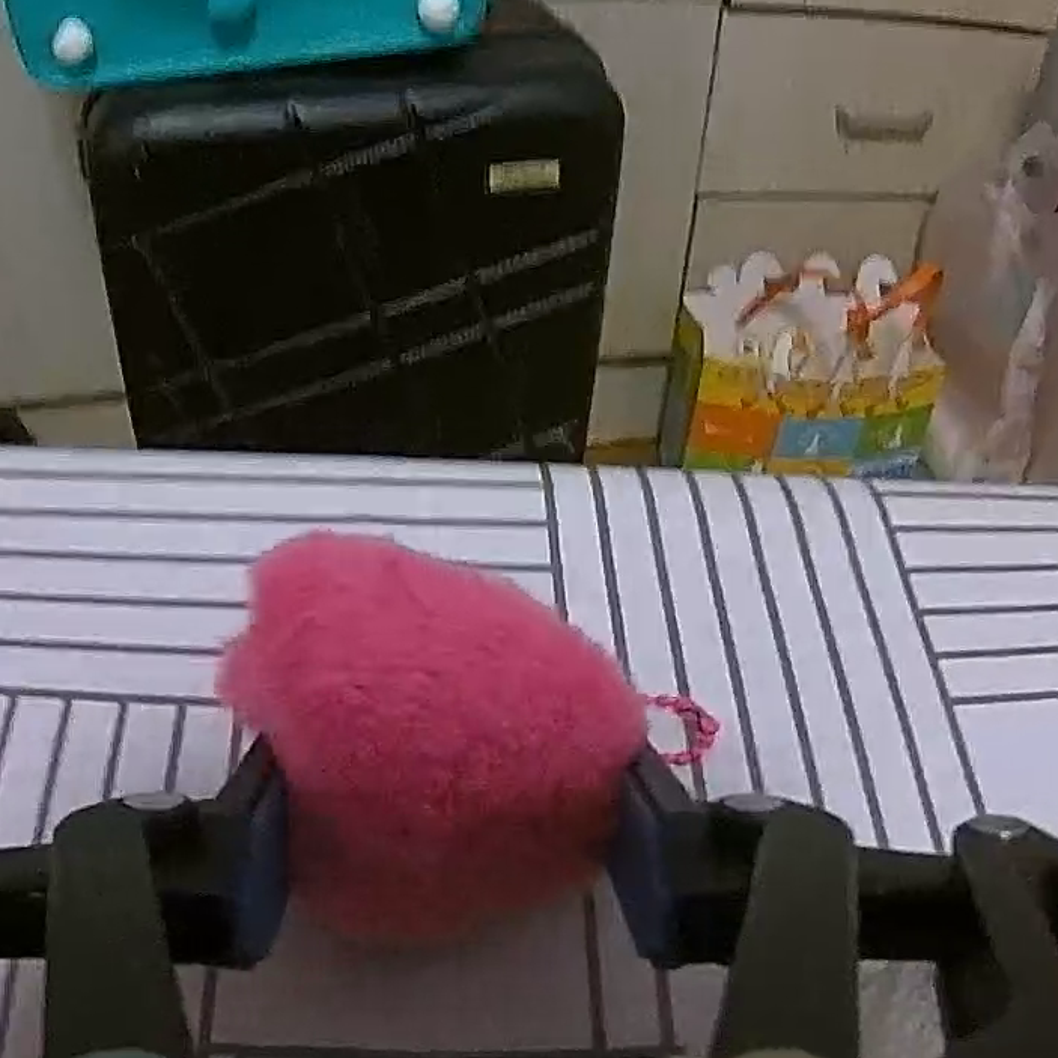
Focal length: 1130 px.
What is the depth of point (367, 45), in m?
0.662
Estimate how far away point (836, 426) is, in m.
1.013
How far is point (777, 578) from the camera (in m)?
0.211
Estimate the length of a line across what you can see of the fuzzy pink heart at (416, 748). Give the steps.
True span ≈ 5.2 cm
Opposite edges: (352, 938), (478, 570)
Span in pixels = √((478 - 352)² + (938 - 570)²) = 389 px
